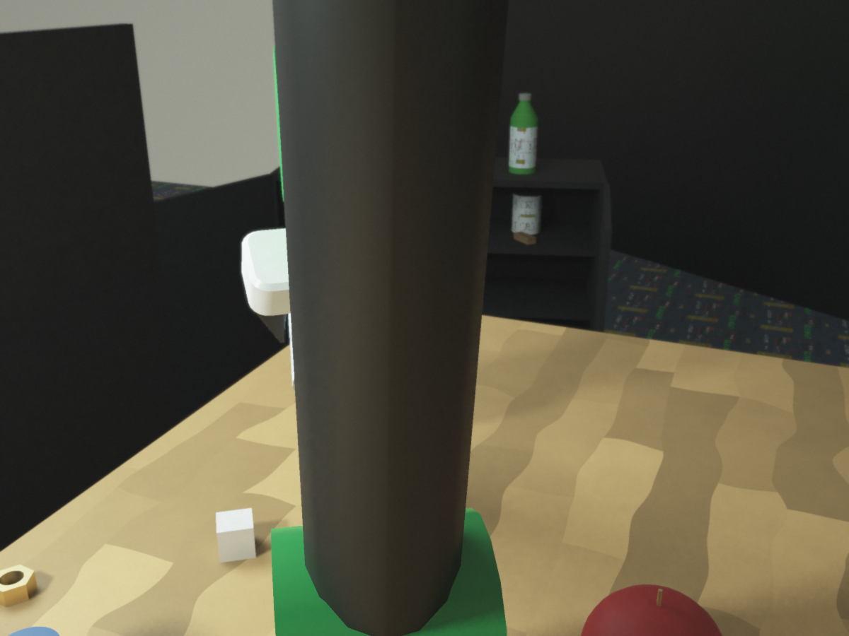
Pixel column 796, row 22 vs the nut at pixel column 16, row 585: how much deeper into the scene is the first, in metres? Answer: 2.875
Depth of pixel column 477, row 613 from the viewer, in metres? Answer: 0.387
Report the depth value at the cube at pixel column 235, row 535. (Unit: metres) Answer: 0.646
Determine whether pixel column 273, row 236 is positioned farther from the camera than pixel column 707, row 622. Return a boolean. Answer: True
